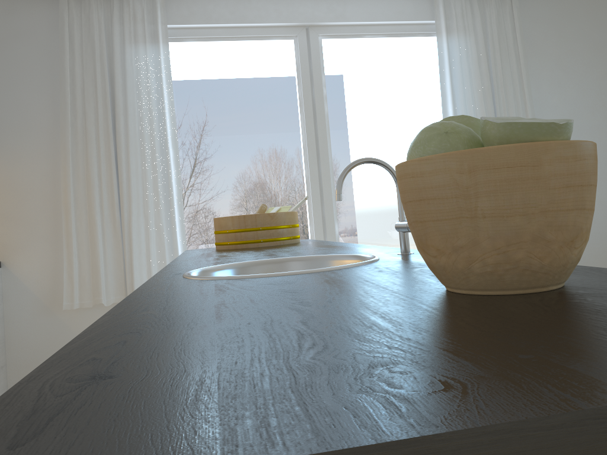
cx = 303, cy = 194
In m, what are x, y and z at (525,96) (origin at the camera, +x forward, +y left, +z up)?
(3.97, -1.68, 0.74)

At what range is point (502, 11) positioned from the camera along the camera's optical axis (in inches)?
158

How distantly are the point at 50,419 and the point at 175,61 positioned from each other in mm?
3669

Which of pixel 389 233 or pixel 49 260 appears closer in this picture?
pixel 49 260

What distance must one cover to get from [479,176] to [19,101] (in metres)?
3.60

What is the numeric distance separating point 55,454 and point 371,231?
3689mm

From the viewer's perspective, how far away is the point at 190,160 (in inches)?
144

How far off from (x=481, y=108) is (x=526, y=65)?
1.73 feet

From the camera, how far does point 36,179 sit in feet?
11.1

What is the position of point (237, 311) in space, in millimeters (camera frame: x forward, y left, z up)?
(548, 69, -122)

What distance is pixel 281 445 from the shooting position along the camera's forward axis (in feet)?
0.68

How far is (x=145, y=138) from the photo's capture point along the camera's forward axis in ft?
11.3

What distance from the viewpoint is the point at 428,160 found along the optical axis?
1.68ft

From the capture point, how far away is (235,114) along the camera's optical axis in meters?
3.74

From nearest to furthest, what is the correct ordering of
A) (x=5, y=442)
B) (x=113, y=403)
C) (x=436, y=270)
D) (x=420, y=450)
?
(x=420, y=450) → (x=5, y=442) → (x=113, y=403) → (x=436, y=270)

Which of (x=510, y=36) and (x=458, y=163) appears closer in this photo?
(x=458, y=163)

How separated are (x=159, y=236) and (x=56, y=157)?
2.79 feet

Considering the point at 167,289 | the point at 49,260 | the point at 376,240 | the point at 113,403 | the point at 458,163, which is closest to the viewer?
the point at 113,403

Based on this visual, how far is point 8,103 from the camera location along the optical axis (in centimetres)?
340

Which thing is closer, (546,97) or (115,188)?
(115,188)

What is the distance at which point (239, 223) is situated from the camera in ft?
7.12

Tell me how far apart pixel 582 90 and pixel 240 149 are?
2.72 metres

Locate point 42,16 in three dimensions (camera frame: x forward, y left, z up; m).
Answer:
(3.47, 1.72, 1.17)
